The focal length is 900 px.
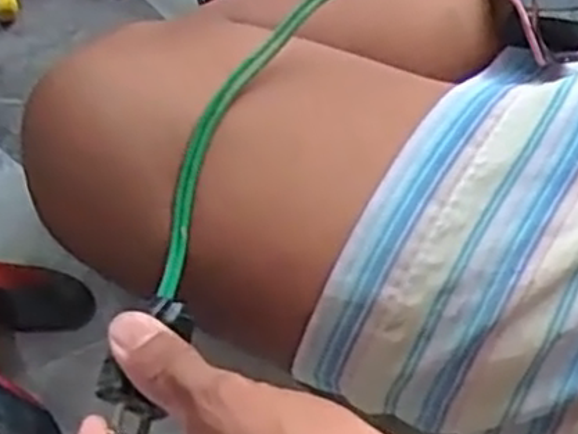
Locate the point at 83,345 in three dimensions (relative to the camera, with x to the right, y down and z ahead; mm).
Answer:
(-104, 65, 482)

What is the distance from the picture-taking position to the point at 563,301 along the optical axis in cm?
34.5

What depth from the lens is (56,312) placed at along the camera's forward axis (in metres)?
0.484

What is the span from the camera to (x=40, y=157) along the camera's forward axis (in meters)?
0.388

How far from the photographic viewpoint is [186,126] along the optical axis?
14.41 inches

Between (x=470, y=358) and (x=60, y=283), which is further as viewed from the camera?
(x=60, y=283)

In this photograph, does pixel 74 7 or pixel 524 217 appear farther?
pixel 74 7

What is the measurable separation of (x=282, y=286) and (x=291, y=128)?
0.063 m

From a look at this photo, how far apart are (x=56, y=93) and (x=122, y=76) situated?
0.102 feet

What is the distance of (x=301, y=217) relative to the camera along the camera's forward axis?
1.176ft

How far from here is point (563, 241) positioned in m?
0.346

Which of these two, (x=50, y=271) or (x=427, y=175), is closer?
(x=427, y=175)

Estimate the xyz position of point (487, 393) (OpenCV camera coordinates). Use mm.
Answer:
(79, 70, 362)

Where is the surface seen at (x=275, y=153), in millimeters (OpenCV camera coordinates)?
(-5, -26, 362)

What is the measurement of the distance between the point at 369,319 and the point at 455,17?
0.511 ft

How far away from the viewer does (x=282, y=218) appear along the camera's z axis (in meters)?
0.358

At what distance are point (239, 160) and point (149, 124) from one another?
0.133ft

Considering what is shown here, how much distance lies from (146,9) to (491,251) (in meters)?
0.288

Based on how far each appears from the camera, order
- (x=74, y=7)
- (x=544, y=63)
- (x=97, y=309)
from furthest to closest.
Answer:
(x=74, y=7) > (x=97, y=309) > (x=544, y=63)

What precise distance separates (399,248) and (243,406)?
92mm

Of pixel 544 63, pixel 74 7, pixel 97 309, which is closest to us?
pixel 544 63

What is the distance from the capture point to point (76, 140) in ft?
1.231

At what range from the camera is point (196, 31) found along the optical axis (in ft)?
1.290
